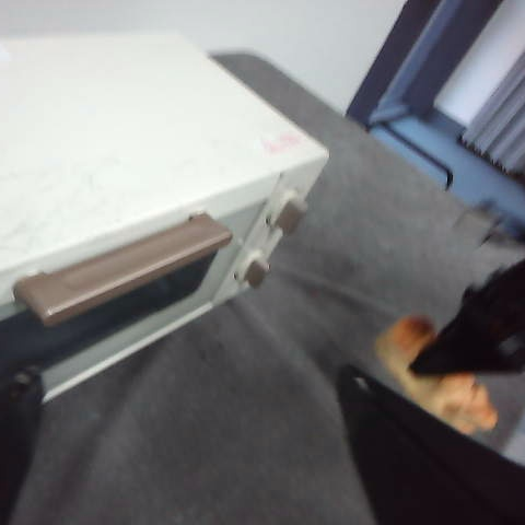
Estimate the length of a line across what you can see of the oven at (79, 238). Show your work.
Actual size ≈ 28.3 cm
Edges: (69, 36), (86, 378)
Size in pixels = √((86 − 69)² + (378 − 36)²) = 342 px
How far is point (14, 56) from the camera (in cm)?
36.6
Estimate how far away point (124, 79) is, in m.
0.387
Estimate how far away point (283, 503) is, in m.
0.409
